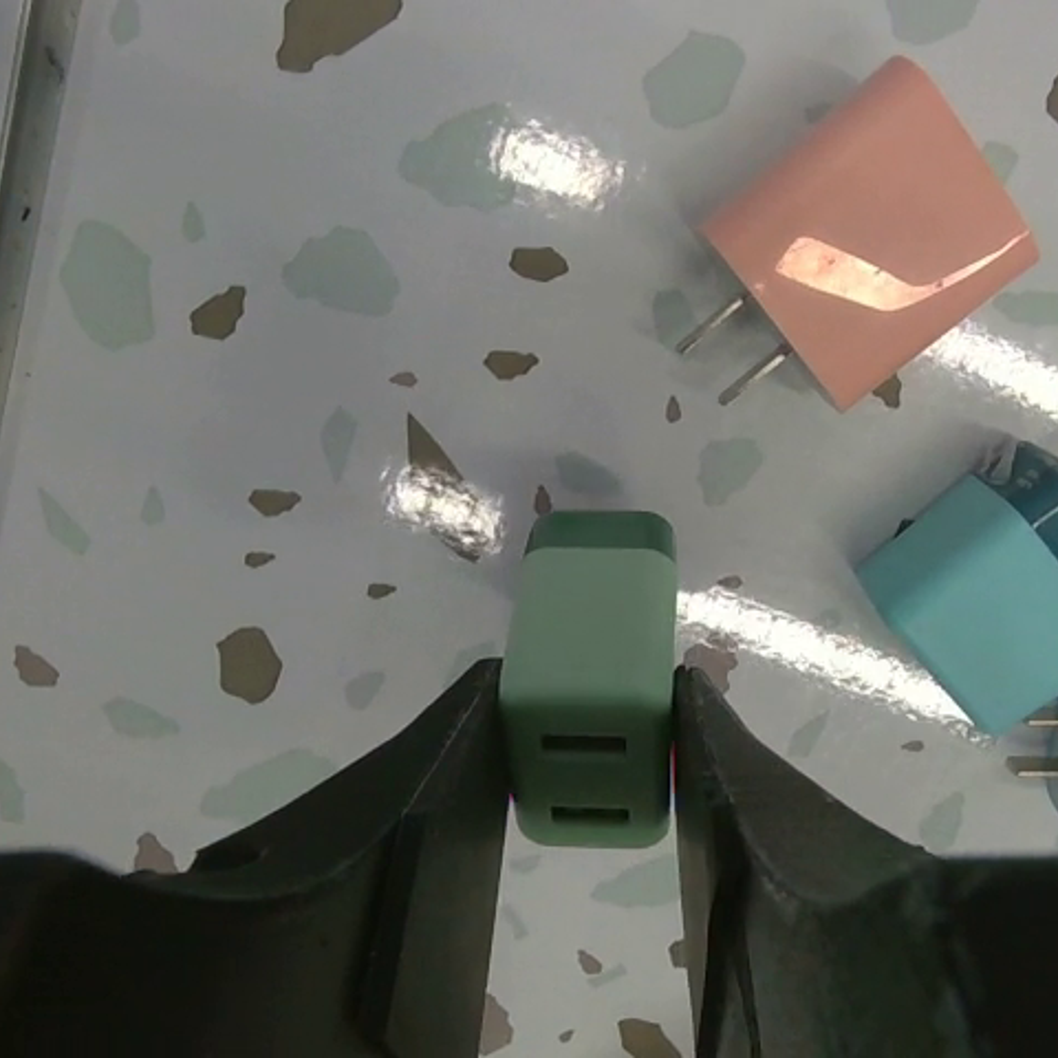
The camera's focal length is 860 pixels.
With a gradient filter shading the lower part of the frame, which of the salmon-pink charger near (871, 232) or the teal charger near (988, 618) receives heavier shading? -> The teal charger.
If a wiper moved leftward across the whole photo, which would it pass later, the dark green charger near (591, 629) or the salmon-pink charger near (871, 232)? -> The dark green charger.
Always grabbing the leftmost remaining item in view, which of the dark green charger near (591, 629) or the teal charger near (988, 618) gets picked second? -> The teal charger.
